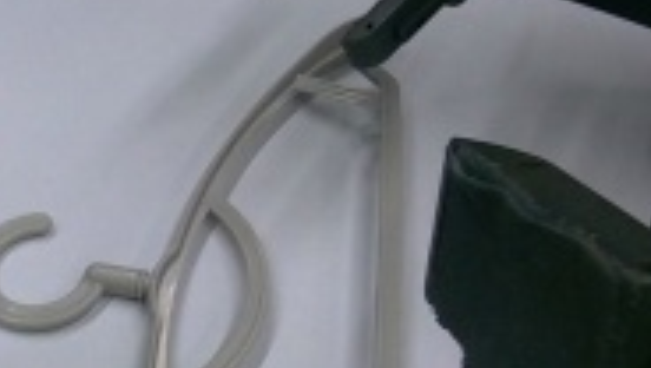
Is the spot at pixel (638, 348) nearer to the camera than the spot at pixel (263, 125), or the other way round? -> the spot at pixel (638, 348)
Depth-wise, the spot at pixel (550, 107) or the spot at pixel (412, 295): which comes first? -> the spot at pixel (412, 295)
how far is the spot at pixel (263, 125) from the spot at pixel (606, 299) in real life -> 34.8 cm
